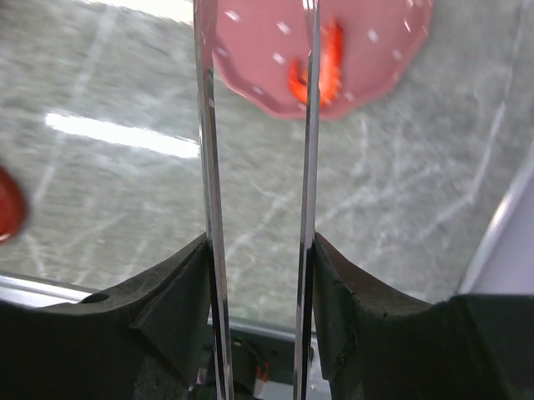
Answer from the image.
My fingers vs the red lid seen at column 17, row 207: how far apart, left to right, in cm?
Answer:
28.1cm to the left
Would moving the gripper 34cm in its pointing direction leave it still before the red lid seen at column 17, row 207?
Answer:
Nope
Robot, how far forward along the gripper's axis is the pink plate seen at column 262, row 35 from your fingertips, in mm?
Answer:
211mm
